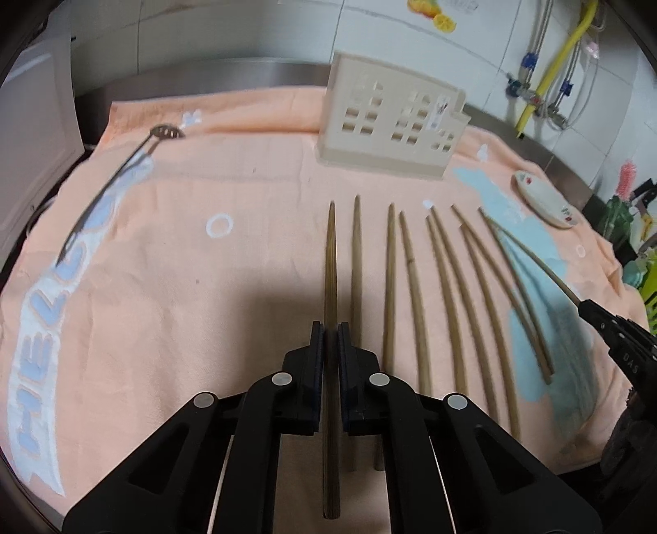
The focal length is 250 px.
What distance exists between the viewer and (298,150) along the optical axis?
30.6cm

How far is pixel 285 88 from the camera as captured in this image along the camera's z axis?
1.004ft

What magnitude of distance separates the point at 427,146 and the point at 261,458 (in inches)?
13.63

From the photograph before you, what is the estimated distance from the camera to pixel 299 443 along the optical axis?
11.0 cm

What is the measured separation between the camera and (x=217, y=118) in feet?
1.002

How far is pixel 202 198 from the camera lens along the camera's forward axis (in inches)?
8.31

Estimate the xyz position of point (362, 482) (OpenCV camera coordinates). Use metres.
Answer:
(0.017, 0.118, 0.099)

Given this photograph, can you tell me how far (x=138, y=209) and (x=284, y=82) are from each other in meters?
0.277

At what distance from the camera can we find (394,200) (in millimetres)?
272

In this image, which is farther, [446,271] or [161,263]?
[446,271]

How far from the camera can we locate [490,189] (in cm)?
37.7

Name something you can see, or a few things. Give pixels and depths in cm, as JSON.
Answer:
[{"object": "cream utensil holder", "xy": [390, 123], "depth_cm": 25.7}, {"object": "slotted metal spoon", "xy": [166, 131], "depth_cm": 25.0}, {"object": "peach towel", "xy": [172, 287], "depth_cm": 15.2}]

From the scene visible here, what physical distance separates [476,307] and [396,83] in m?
0.242

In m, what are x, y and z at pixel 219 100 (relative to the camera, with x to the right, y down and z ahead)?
(-0.169, -0.251, 0.298)

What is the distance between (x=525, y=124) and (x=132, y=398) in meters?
0.758

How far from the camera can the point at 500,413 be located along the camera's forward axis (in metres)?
0.132

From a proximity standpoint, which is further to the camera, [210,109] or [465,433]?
[210,109]

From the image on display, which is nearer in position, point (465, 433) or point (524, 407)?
point (465, 433)
